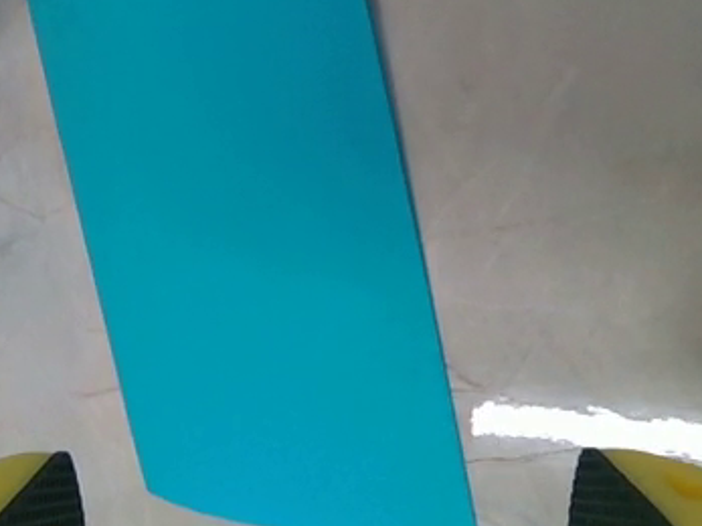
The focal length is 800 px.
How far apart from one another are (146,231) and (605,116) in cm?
10.9

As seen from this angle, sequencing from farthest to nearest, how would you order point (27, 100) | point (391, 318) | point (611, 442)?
point (27, 100) > point (391, 318) > point (611, 442)

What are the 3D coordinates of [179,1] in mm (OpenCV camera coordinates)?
(-35, -53, 154)

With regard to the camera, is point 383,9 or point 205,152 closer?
point 383,9

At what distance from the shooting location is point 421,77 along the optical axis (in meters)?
0.124

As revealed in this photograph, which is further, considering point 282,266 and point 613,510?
point 282,266

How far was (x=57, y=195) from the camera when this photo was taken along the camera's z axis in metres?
0.202

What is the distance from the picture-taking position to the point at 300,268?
151 mm

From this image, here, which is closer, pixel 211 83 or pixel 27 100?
pixel 211 83

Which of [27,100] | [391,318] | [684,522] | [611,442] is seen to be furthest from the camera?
[27,100]

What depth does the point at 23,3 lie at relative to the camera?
19.1 centimetres

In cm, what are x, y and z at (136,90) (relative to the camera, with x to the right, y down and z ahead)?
(-4.7, -3.8, 17.0)

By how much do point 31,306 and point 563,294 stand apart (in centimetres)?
16.3

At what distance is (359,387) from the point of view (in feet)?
0.493

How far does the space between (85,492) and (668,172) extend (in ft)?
0.627

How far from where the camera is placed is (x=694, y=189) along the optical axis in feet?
0.338

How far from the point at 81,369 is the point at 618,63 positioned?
6.51 inches

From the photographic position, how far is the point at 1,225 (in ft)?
0.744

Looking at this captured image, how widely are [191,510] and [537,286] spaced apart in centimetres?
11.7

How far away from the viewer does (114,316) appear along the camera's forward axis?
0.198 m

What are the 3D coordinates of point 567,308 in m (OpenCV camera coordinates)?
(0.032, 0.006, 0.119)

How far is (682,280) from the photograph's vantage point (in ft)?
0.352

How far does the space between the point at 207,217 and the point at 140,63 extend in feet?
0.120
